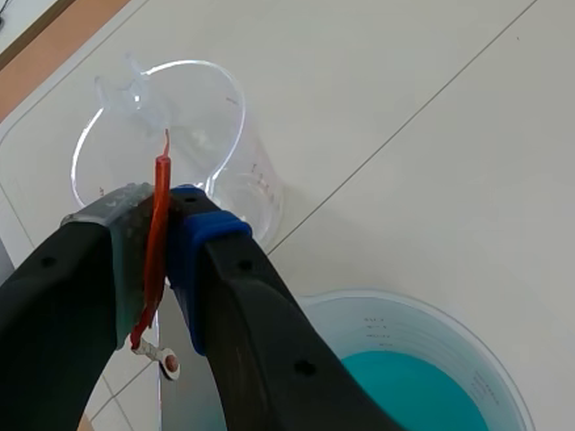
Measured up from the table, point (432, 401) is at 2.2 cm.
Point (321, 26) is 0.0 cm above the table.
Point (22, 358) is 20.0 cm above the table.
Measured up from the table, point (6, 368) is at 20.4 cm.
